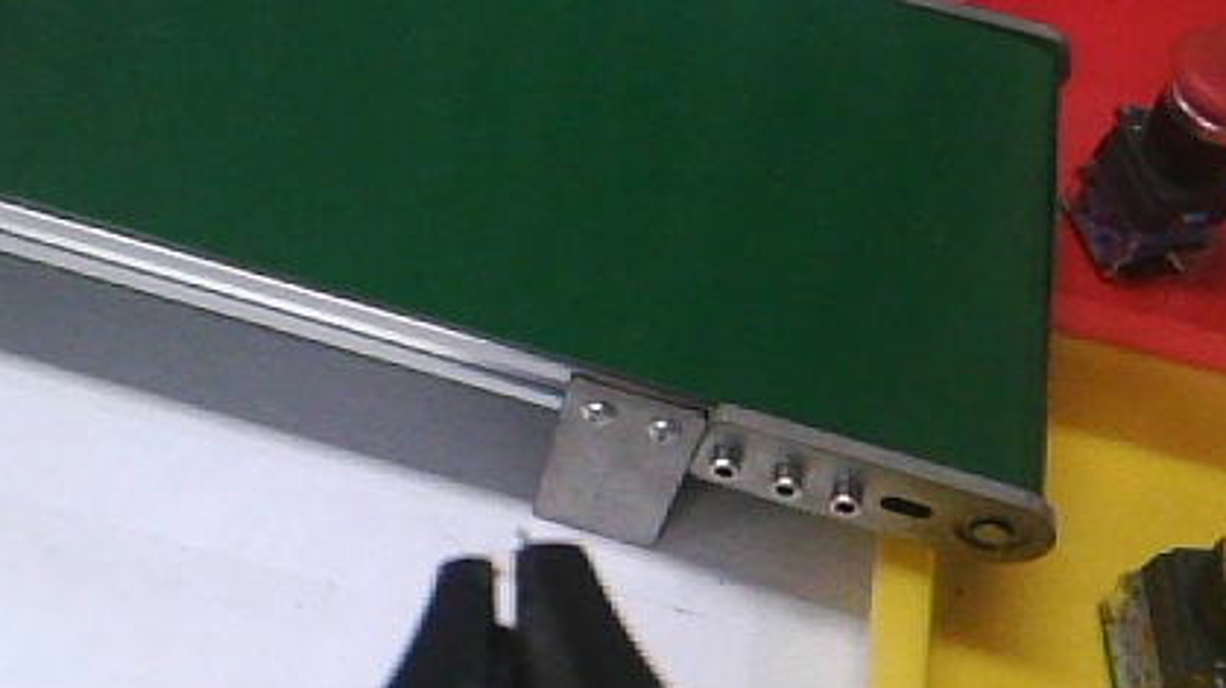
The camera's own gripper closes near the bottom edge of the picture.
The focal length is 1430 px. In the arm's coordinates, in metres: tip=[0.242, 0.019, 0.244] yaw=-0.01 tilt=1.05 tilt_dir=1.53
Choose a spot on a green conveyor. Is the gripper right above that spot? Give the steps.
Green conveyor: at (487, 141)
Where the gripper would land: below the picture
Gap right in the picture ≈ 0.003 m
Gap up in the picture ≈ 0.208 m
Picture right, in the arm's axes = (cos(yaw), sin(yaw)) = (cos(-0.01), sin(-0.01)) = (1.000, -0.010)
Picture up, in the arm's axes = (-sin(yaw), cos(yaw)) = (0.010, 1.000)
Move = gap right × picture right + gap up × picture up = 0.003 × (1.000, -0.010) + 0.208 × (0.010, 1.000) = (0.005, 0.208) m
New position = tip + move = (0.242, 0.019) + (0.005, 0.208) = (0.247, 0.227) m
Length of the move = √(0.005² + 0.208²) = 0.208 m
Lined up (within 0.02 m)? 0.208 ≥ 0.02, so no
